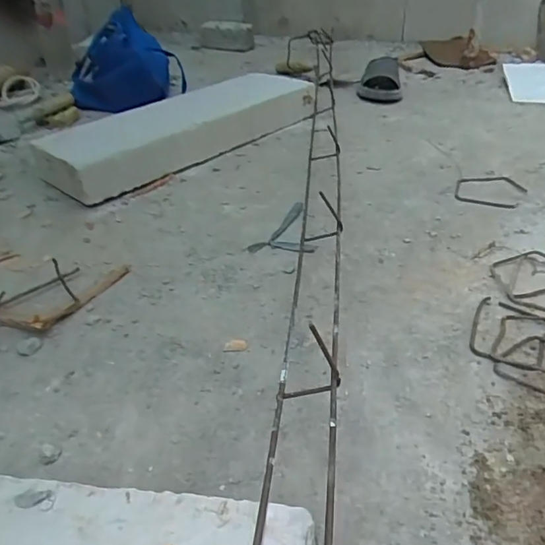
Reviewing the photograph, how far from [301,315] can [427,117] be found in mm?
740

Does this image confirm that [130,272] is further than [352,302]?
Yes

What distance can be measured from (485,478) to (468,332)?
189mm

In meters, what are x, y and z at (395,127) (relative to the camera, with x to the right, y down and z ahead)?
(0.277, -0.327, 1.150)

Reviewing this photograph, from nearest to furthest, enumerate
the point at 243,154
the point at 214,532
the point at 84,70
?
the point at 214,532 < the point at 243,154 < the point at 84,70

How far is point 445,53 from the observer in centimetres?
161.2

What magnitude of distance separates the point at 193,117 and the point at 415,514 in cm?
95.4

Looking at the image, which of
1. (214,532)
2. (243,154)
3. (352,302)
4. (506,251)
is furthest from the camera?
(243,154)

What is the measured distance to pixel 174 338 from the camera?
24.51 inches

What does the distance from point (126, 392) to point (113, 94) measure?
106.1 centimetres

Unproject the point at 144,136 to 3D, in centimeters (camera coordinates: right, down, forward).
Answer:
(-28.4, -30.0, 113.0)

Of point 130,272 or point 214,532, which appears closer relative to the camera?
point 214,532

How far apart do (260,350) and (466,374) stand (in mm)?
230

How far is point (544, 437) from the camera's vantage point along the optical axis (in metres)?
0.472

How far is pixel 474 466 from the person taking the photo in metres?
0.467

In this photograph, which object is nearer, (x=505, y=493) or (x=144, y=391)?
(x=505, y=493)

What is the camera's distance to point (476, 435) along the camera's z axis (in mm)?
492

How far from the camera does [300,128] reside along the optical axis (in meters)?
1.159

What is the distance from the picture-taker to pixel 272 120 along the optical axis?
3.709ft

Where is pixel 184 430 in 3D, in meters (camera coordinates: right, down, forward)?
(-0.087, 0.157, 0.508)

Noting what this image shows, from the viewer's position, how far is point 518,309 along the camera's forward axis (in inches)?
24.78

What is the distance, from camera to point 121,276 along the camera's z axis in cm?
72.5

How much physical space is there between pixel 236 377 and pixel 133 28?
1115 millimetres
